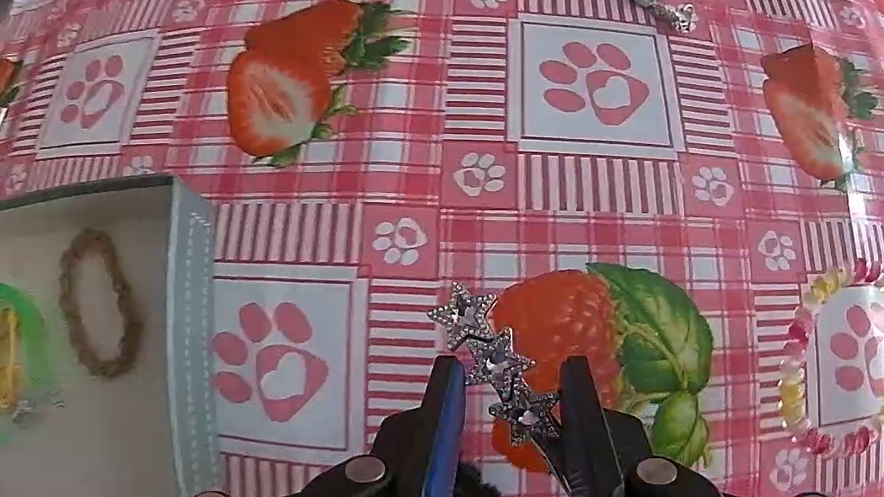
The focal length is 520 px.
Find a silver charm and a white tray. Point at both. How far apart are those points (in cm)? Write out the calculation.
Silver charm: at (500, 363), depth ≈ 14.0 cm
White tray: at (107, 481), depth ≈ 14.6 cm
Gap in the image plane ≈ 17.4 cm
Depth gap = 14.6 − 14.0 = 0.6 cm
Total distance = √(gap in the image plane² + depth gap²) = √(17.4² + 0.6²) = 17.4 cm
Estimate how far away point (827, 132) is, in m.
0.226
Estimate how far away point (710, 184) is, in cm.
21.1
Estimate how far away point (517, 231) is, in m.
0.197
